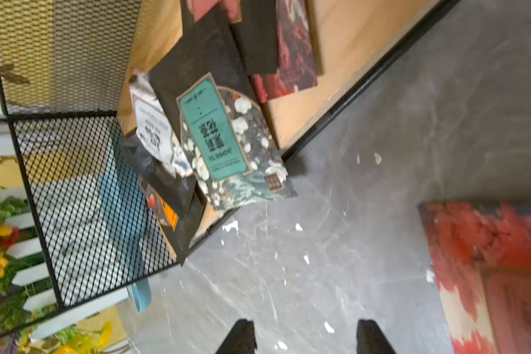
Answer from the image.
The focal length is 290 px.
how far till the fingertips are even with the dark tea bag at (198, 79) Looks like 3.5 in.
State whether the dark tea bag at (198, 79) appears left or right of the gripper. I'd say left.
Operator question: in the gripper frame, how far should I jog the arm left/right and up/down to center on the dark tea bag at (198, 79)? Move the gripper 2.1 in left and 2.4 in up.
